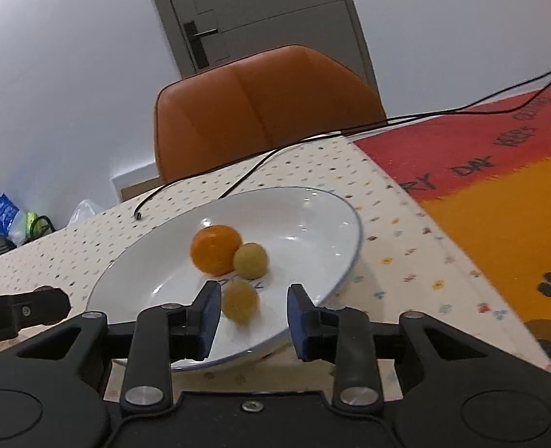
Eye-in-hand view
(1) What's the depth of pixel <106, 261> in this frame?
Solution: about 40 centimetres
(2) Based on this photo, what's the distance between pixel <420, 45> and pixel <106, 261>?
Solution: about 122 centimetres
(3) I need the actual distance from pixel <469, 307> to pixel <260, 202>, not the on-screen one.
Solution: about 20 centimetres
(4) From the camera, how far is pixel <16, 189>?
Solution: about 169 centimetres
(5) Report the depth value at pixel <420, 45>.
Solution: about 112 centimetres
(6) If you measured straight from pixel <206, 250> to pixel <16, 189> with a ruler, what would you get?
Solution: about 200 centimetres
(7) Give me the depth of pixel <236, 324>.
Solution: about 24 centimetres
